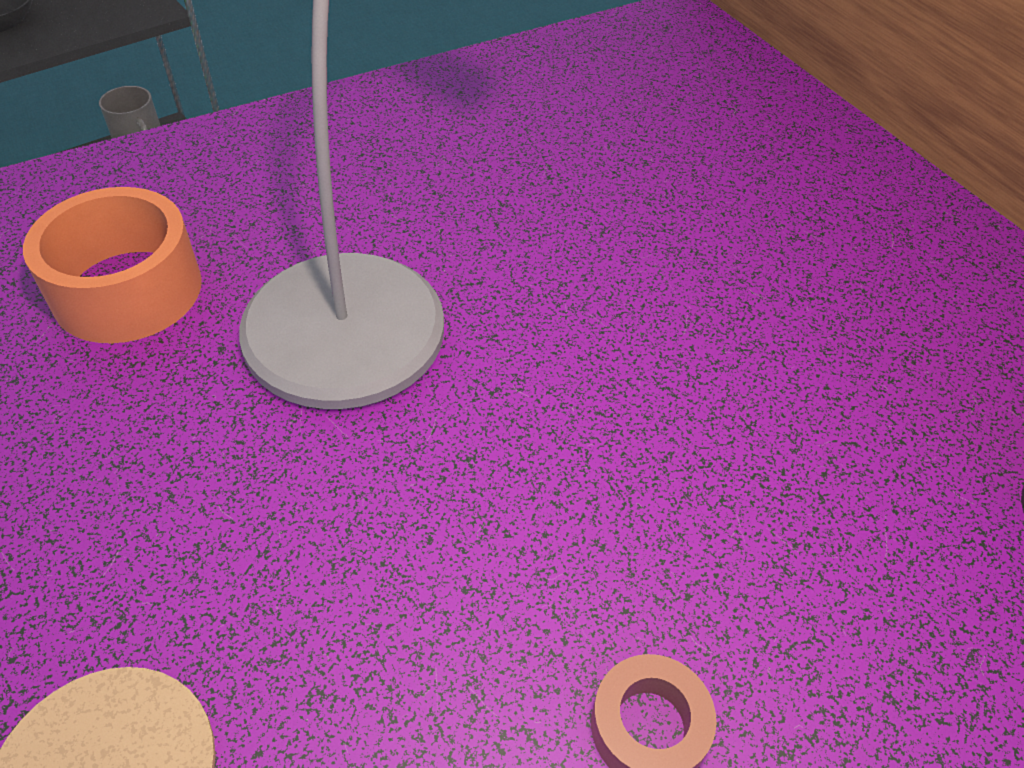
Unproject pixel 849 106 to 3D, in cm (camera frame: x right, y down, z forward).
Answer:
(28.4, -23.4, 75.0)

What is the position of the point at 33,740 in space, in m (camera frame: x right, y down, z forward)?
(-0.215, 0.160, 0.400)

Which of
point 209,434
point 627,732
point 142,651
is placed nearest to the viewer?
point 627,732

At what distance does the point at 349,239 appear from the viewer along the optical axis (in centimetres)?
62.7

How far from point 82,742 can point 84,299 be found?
0.837 ft

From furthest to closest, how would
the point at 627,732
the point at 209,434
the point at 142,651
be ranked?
1. the point at 209,434
2. the point at 142,651
3. the point at 627,732

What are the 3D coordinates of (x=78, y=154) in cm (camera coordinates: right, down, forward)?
(-33.1, -17.6, 68.1)

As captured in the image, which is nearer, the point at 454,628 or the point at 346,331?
the point at 454,628

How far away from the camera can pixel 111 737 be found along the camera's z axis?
1.319 feet

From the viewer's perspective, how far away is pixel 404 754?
40.4cm

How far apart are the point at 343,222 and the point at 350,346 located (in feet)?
0.455

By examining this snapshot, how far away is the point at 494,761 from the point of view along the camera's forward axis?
15.88 inches

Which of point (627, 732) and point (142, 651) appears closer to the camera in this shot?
point (627, 732)

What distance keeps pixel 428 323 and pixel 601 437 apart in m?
0.129

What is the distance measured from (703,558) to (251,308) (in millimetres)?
311

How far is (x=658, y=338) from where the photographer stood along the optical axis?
0.574m

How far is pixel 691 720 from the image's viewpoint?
39.9 centimetres

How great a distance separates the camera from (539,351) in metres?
0.564

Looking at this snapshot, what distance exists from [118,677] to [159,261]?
0.245 m

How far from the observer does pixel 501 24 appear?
264.9cm

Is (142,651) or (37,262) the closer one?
(142,651)

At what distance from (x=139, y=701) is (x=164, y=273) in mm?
255

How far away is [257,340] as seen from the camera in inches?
21.24
